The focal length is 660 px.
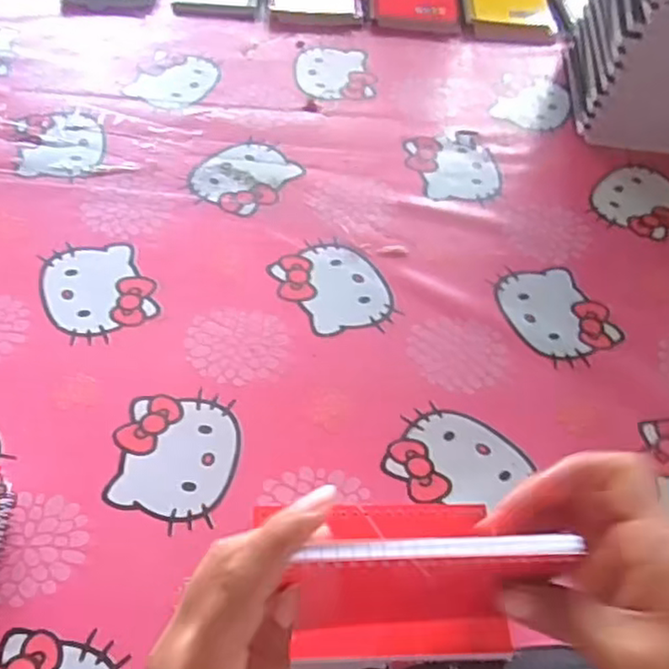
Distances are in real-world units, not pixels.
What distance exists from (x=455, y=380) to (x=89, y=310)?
0.818ft

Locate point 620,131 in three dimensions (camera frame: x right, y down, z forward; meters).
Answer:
(0.246, -0.173, 0.601)

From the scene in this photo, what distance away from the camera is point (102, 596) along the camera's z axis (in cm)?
33.2

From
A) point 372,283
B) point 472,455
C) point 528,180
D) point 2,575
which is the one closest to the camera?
point 2,575

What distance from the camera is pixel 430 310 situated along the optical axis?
470mm

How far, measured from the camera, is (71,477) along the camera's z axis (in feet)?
1.220

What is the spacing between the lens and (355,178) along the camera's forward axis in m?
0.549

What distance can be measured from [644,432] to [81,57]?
0.561 metres

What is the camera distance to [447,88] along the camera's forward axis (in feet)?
2.066

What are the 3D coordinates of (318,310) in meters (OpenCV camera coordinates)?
(-0.011, -0.016, 0.463)

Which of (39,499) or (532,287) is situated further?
(532,287)

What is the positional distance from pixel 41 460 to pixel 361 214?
11.50 inches

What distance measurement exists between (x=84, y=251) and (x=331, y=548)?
0.307 metres

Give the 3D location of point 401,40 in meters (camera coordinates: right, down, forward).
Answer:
(0.063, -0.279, 0.666)

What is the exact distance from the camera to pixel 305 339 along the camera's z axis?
44.7 cm

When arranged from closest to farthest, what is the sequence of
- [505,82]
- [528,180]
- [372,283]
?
[372,283] < [528,180] < [505,82]

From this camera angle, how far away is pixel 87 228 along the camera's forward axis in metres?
0.490

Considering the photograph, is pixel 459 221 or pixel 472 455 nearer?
pixel 472 455

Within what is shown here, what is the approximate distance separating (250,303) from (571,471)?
0.252m

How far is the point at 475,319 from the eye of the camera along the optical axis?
1.538ft

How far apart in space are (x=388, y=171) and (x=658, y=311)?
231mm

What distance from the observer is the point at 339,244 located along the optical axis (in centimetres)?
50.3

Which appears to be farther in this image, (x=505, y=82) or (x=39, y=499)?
(x=505, y=82)
